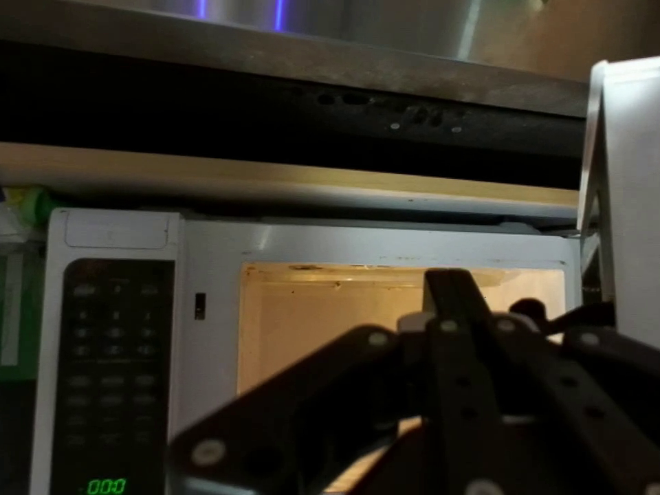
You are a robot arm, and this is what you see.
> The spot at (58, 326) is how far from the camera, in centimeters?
That's 39.3 cm.
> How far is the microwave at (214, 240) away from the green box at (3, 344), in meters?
About 0.272 m.
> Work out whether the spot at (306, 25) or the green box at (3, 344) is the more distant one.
The green box at (3, 344), I'd say.
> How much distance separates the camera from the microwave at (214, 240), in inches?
The camera is 17.6 in from the microwave at (214, 240).
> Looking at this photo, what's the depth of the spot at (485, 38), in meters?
I'd say 0.345 m.
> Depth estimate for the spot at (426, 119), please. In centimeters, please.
About 44.9 cm from the camera.
